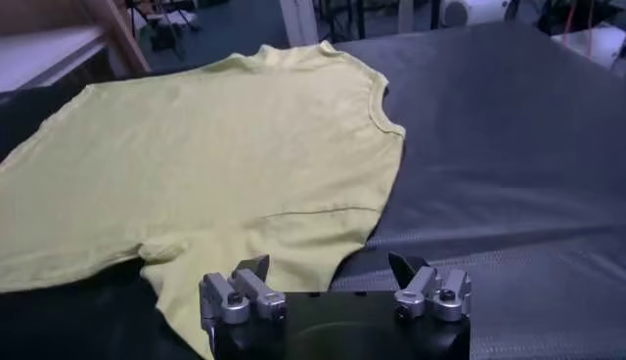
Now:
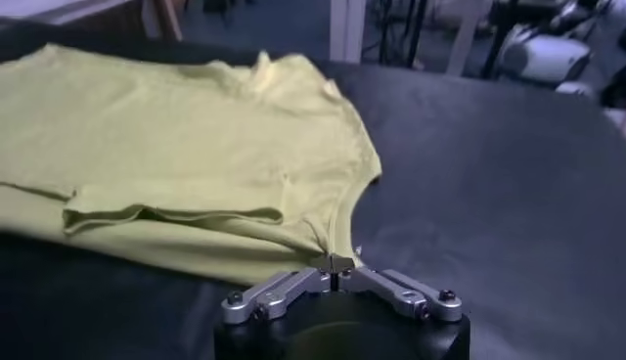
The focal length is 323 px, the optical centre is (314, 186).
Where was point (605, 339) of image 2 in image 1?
[564, 164]
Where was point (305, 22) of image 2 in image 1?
[253, 35]
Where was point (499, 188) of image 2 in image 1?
[468, 98]
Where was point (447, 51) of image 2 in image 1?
[393, 24]
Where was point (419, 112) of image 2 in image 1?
[390, 65]
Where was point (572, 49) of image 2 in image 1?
out of view
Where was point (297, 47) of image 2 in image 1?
hidden
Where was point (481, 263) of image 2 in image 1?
[470, 147]
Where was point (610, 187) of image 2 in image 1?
[548, 75]
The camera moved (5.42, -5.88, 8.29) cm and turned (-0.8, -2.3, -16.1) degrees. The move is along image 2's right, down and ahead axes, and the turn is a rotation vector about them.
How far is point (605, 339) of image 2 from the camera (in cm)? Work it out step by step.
In image 1: (564, 164)
Lens distortion: small
Corrected for the turn = (564, 164) rotated by (0.8, 2.3, 16.1) degrees = (582, 233)
Shift in y = 233 - 339 = -106 px
Pixels from centre = 233 - 186 = 47 px
Depth = (focal length * move down - pixels from centre * move ahead) / shift = (323 * (-5.88) - 47 * 8.29) / (-106) = (-1899.24 - 389.63) / (-106) = -2288.87 / (-106) = 21.6 cm
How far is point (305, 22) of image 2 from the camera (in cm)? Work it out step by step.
In image 1: (253, 35)
Lens distortion: small
Corrected for the turn = (253, 35) rotated by (0.8, 2.3, 16.1) degrees = (311, 21)
Shift in x = 311 - 305 = 6 px, too small to triangulate
Depth: about 322.5 cm
